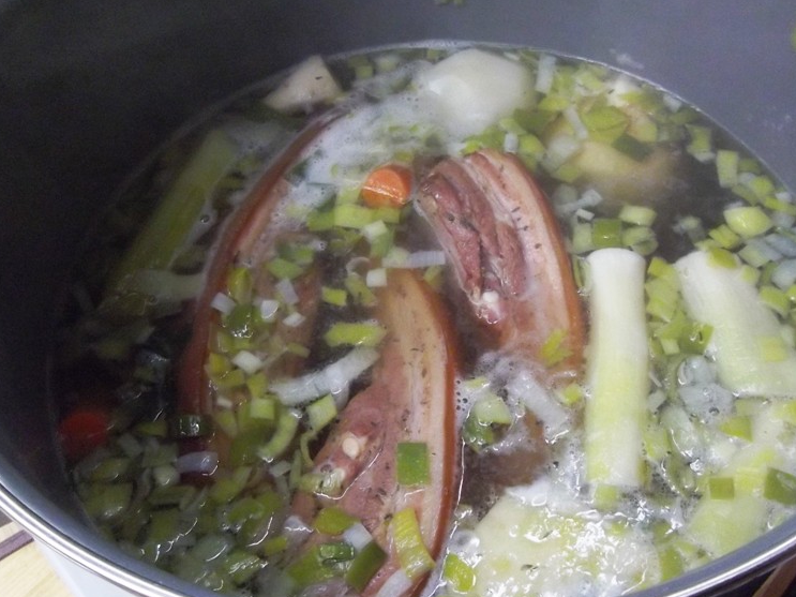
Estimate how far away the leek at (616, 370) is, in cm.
31.4
